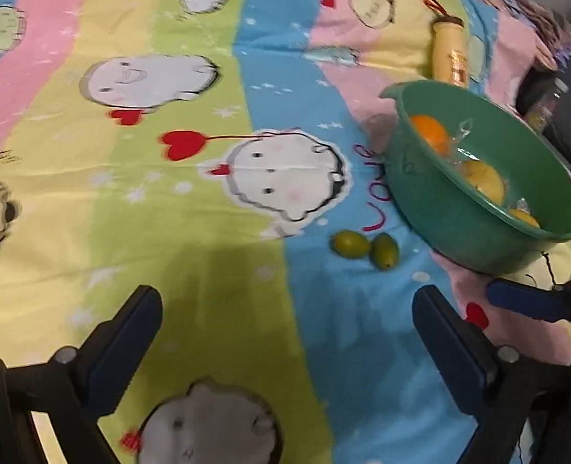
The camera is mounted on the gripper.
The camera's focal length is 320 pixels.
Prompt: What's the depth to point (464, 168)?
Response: approx. 22.9cm

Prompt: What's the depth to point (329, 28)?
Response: approx. 42.0cm

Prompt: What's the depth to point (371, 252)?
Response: approx. 20.6cm

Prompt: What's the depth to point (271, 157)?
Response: approx. 25.8cm

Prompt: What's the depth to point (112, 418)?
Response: approx. 11.6cm

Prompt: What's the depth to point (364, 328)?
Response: approx. 17.6cm

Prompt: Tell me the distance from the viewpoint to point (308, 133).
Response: approx. 29.0cm

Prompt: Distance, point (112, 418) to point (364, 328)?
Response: approx. 14.9cm

